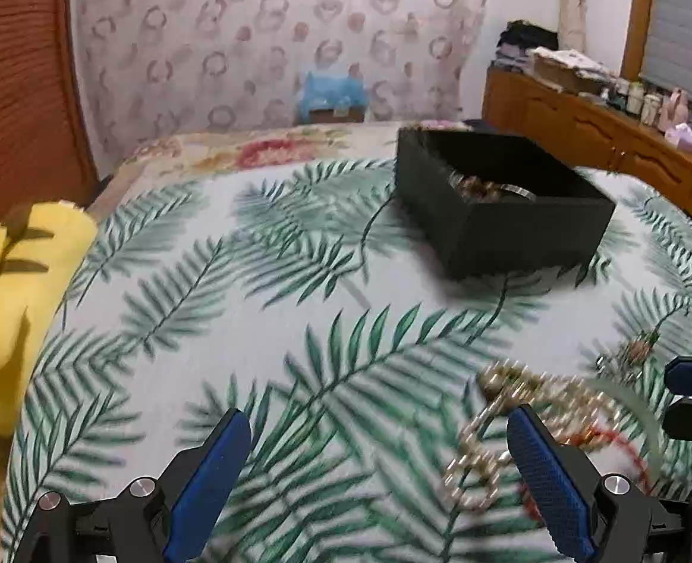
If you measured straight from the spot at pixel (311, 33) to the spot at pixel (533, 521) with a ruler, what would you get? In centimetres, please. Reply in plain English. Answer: As the crow flies, the spot at pixel (311, 33) to the spot at pixel (533, 521) is 215.9 cm.
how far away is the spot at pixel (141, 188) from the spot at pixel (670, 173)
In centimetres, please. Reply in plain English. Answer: Straight-line distance, the spot at pixel (670, 173) to the spot at pixel (141, 188): 177.3 cm.
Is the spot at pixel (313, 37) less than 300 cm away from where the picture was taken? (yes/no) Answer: yes
